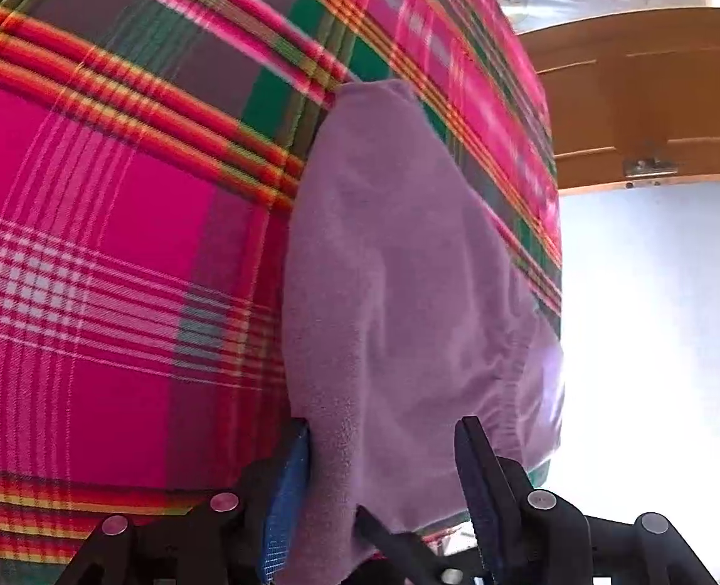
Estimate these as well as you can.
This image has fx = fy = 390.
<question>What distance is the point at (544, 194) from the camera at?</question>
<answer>51.3 centimeters, roughly.</answer>
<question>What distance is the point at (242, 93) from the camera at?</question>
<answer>14.8 centimeters, roughly.</answer>
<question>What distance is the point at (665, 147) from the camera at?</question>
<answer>85.9 centimeters, roughly.</answer>
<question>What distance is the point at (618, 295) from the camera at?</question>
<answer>110.3 centimeters, roughly.</answer>
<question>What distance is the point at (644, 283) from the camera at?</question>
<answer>104.3 centimeters, roughly.</answer>
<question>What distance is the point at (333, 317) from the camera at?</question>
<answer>14.1 centimeters, roughly.</answer>
